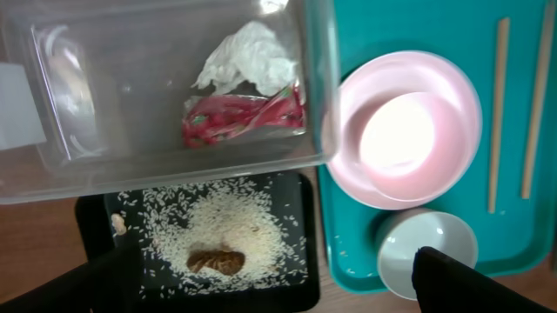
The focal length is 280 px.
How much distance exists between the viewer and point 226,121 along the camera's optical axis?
1.034 ft

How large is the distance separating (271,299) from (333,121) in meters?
0.268

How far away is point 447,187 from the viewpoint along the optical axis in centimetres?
31.3

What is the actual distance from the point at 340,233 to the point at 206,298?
20.7 centimetres

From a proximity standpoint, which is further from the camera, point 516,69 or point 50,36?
point 516,69

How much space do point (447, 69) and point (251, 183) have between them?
26.2 centimetres

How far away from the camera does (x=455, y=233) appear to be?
0.350 meters

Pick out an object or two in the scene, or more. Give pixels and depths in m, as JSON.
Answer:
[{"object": "red foil wrapper", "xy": [244, 117], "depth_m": 0.314}, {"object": "white napkin", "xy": [248, 60], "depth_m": 0.285}, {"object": "brown scrap", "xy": [213, 259], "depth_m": 0.359}]

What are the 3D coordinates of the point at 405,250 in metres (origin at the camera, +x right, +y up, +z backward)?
(0.173, -0.129, -0.386)

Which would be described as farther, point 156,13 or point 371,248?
point 371,248

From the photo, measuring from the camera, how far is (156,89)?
0.324 m

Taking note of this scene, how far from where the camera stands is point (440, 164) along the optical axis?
1.086 feet

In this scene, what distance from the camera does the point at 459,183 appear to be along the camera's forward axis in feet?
1.202

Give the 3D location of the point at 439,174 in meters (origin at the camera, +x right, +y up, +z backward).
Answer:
(0.185, -0.020, -0.326)

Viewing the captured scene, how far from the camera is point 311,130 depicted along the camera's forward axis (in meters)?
0.335

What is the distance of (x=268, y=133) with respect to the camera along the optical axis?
0.333 metres

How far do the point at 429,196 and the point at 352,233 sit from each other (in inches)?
4.38

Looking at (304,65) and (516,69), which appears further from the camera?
(516,69)
